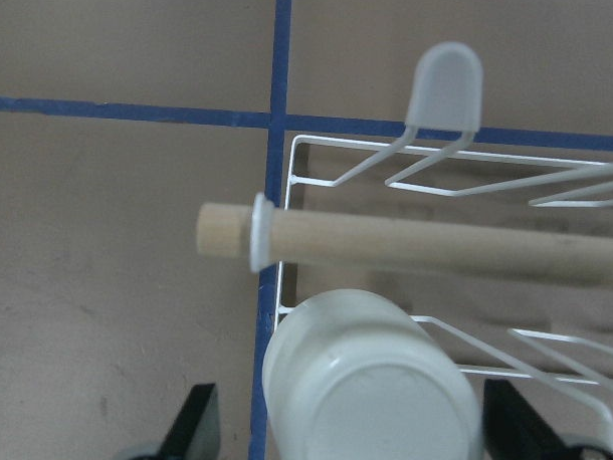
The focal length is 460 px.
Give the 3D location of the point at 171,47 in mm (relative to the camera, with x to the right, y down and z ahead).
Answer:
(-85, -114, 291)

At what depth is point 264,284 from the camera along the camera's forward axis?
0.283m

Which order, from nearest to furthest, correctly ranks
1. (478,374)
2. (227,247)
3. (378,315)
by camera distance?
(227,247), (378,315), (478,374)

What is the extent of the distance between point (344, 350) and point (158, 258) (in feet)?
0.619

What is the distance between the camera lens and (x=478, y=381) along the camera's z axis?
276 millimetres

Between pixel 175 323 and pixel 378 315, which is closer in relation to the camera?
pixel 378 315

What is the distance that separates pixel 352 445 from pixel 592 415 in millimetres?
225

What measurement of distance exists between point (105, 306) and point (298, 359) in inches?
7.47

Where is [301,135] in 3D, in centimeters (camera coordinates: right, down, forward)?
(-0.3, -5.8, 28.2)

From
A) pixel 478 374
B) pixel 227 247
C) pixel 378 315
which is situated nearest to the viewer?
pixel 227 247

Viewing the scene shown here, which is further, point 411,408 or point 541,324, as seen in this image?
point 541,324

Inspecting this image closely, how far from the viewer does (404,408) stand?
0.124m

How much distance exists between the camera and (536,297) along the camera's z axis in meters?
0.279

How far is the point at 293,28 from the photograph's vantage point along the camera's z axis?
11.44 inches

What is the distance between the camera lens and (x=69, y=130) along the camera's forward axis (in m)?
0.290

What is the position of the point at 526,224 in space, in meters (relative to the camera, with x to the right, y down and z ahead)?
(0.135, -0.003, 0.281)

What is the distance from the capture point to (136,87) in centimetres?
29.1

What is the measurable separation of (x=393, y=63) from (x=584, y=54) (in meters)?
0.121

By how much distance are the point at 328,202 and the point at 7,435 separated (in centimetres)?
23.8

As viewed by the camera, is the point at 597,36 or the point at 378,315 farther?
the point at 597,36

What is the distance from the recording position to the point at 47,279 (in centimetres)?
28.6

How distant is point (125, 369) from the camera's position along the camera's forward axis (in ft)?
0.926

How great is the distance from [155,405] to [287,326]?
160mm
